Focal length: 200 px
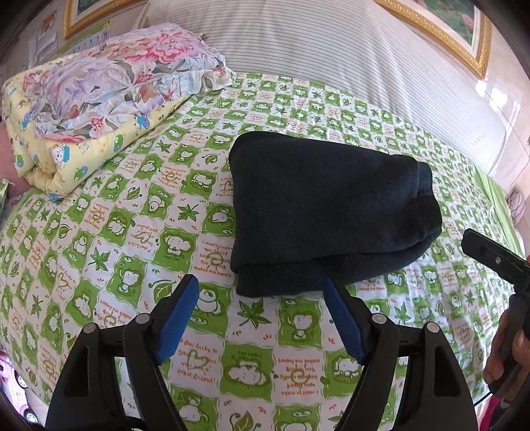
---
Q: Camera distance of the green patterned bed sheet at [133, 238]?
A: It's about 18.3 cm away.
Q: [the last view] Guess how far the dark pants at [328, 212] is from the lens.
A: It's 17.4 cm away.
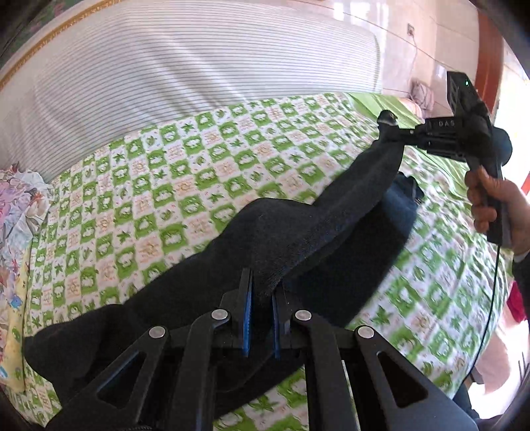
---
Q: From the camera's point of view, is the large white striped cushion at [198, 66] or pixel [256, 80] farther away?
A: Pixel [256, 80].
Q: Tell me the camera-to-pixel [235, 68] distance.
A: It's roughly 38.5 cm from the lens.
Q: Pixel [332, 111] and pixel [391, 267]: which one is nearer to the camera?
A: pixel [391, 267]
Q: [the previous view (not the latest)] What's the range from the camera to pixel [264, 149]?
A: About 19.7 cm.
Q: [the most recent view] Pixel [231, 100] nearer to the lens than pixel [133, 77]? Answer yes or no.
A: no
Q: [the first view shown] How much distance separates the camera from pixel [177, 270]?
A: I'd estimate 17.3 cm.
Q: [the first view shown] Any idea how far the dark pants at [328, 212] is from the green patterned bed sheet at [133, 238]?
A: My estimate is 19.6 cm.
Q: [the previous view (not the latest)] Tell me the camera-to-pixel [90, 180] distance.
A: Roughly 22.1 cm.
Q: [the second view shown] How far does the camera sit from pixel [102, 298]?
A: I'd say 19.8 cm.
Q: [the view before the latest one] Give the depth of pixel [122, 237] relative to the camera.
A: Depth: 18.2 cm.
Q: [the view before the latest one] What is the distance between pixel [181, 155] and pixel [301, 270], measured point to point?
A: About 23.3 cm.
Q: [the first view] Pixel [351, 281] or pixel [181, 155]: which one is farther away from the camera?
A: Pixel [181, 155].
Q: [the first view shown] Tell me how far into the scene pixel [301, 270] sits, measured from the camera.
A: The camera is 15.4 cm from pixel [301, 270].
